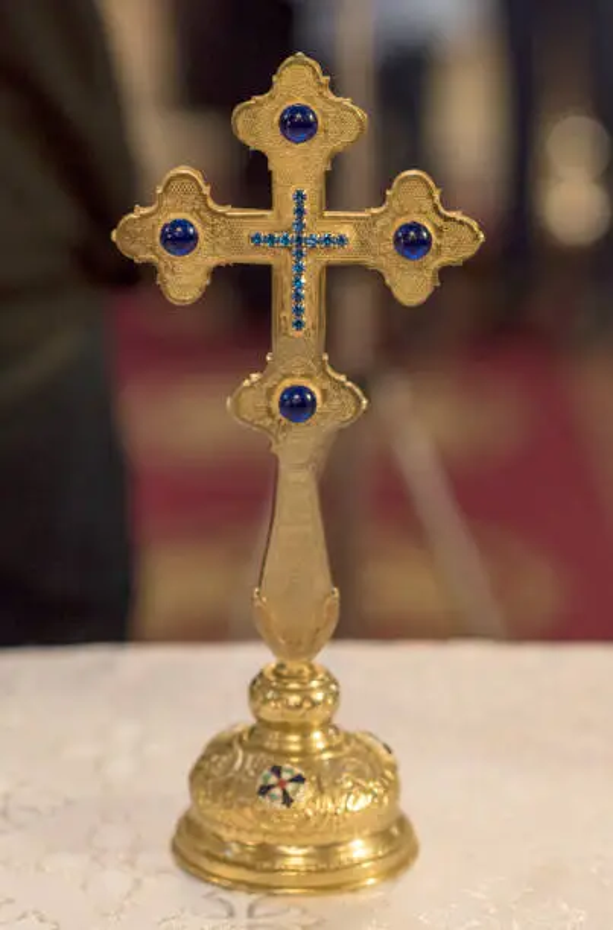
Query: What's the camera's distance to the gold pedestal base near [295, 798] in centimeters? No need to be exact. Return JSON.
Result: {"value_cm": 90}
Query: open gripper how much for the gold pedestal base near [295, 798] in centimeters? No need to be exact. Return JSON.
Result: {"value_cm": 9}
